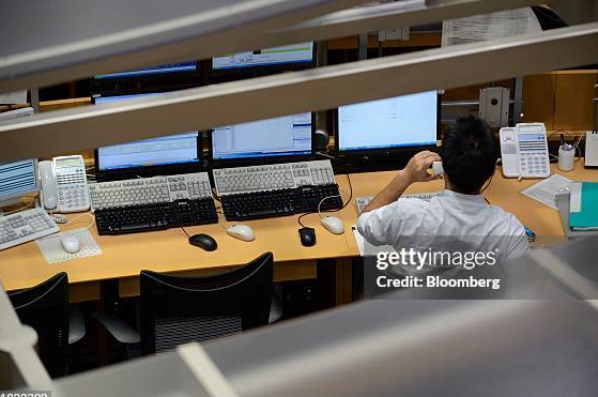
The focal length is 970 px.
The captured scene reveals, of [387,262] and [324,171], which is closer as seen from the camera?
[387,262]

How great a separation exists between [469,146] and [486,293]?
7.57 ft

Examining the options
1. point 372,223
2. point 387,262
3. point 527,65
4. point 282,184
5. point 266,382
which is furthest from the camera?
point 282,184

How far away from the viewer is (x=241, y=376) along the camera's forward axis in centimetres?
65

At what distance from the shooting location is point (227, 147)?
3.82 metres

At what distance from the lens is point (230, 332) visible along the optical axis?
323 cm

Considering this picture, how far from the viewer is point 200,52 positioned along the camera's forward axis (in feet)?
2.21

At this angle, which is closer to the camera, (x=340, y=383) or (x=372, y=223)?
(x=340, y=383)

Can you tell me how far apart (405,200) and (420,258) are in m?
1.97

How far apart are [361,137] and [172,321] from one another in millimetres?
1201

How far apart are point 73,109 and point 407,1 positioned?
353 millimetres

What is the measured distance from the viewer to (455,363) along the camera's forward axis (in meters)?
0.69

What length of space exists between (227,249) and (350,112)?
31.7 inches

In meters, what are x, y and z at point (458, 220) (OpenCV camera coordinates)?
(0.50, 0.07, 3.08)

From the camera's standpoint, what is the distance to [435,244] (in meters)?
3.08

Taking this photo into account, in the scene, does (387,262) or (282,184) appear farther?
(282,184)

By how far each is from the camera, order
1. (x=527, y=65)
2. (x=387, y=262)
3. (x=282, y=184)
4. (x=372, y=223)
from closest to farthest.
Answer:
(x=527, y=65) → (x=387, y=262) → (x=372, y=223) → (x=282, y=184)

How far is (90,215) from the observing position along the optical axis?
12.1 ft

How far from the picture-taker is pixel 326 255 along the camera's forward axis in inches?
136

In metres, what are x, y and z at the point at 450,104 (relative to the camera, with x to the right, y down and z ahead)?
(0.64, -0.40, 4.11)

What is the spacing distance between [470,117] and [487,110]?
101cm

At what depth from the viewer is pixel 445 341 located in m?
0.70

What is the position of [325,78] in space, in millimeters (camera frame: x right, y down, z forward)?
(19, -86, 699)
